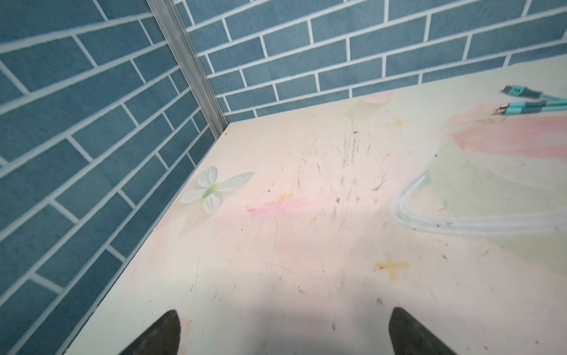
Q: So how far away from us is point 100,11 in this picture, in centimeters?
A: 31.9 cm
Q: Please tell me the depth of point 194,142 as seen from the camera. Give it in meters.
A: 0.473 m
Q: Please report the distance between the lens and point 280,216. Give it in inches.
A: 9.6 in
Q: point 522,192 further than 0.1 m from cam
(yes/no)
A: yes
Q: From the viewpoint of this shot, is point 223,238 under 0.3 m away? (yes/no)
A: yes
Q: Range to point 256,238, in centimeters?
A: 22.9 cm
